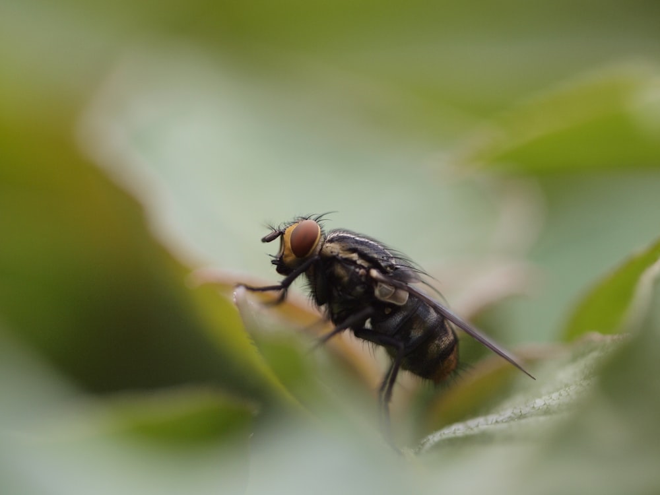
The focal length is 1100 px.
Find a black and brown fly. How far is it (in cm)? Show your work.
Location: (373, 298)
Edges: (274, 229), (531, 375)
Span in the image = √((531 - 274)² + (375 - 229)²) = 296 px
Physical span ≈ 1.1 cm
Distance = focal length · physical span / span in the image = 1100 · 1.1 / 296 = 4.1 cm
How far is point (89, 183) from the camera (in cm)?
4.5
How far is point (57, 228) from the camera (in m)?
0.045
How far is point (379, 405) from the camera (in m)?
0.036
